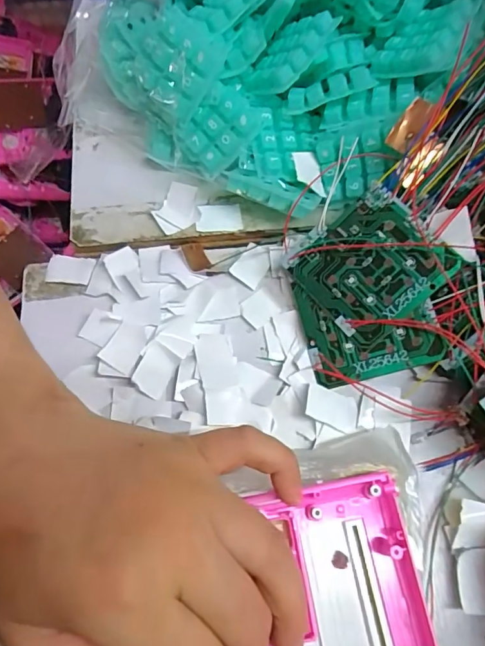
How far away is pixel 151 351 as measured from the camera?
261 millimetres

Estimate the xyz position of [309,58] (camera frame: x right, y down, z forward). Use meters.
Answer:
(0.040, -0.159, 0.260)

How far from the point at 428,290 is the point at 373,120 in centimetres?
11.0

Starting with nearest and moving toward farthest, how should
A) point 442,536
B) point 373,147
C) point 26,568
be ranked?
point 26,568, point 442,536, point 373,147

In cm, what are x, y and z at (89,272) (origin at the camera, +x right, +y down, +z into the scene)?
(-9.7, -3.2, 28.2)

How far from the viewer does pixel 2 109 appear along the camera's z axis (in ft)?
2.198

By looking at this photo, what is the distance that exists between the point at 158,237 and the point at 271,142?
94mm

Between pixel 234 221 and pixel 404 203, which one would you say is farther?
pixel 234 221

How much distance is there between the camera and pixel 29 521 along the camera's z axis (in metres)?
0.150

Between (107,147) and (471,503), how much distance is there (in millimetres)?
313

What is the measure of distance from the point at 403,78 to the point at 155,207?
175 millimetres

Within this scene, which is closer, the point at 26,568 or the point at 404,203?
the point at 26,568

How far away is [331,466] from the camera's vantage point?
213 millimetres

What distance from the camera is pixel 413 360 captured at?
243mm

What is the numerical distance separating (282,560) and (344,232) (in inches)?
6.77

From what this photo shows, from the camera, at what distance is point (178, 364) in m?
0.262

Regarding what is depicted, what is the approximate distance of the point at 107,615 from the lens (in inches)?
5.33

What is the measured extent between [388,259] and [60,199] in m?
0.567

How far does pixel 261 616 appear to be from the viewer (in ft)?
0.521

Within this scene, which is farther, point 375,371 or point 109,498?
point 375,371

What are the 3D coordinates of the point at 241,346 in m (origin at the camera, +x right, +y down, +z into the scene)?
(0.000, 0.014, 0.269)

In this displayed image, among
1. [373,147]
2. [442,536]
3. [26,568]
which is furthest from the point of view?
[373,147]

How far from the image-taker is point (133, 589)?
13.8 cm
